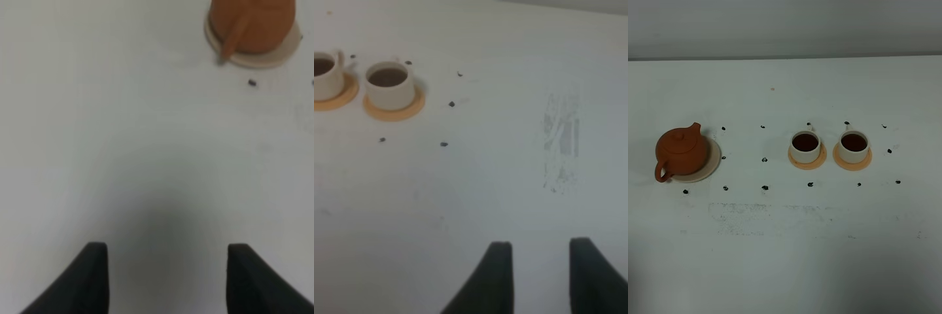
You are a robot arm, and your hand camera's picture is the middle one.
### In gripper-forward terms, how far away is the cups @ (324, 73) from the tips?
14.9 inches

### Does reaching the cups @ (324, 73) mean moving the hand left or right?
left

